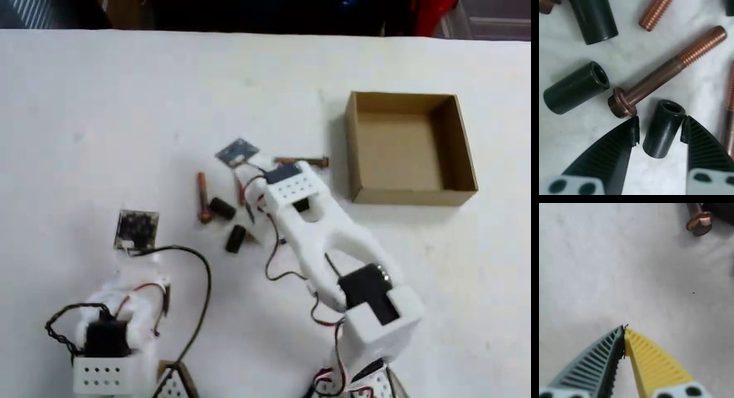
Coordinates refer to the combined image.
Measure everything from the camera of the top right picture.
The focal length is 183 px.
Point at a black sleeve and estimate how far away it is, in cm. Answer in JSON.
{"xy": [663, 122], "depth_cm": 10.8}
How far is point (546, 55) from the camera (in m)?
0.107
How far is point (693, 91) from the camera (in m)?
0.113
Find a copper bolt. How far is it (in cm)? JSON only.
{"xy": [669, 71], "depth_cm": 9.9}
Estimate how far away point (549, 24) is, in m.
0.100
